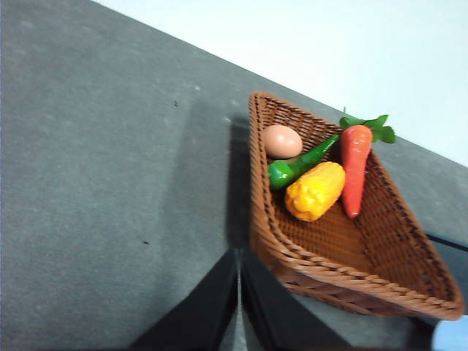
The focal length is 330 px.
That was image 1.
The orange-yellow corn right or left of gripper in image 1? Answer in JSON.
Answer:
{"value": "right"}
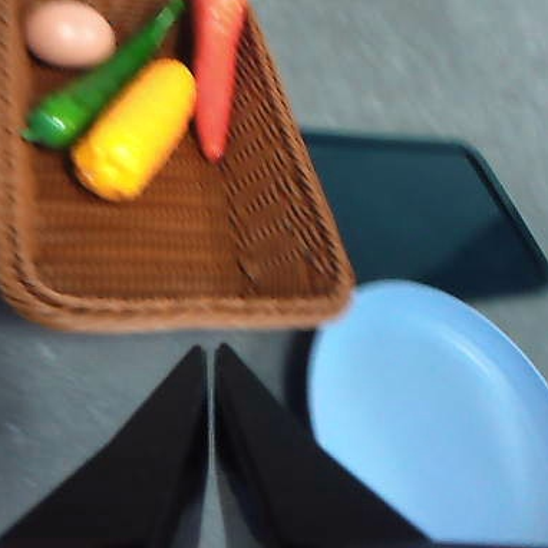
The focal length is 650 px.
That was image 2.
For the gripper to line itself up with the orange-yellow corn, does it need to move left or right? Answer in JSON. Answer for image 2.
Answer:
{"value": "left"}
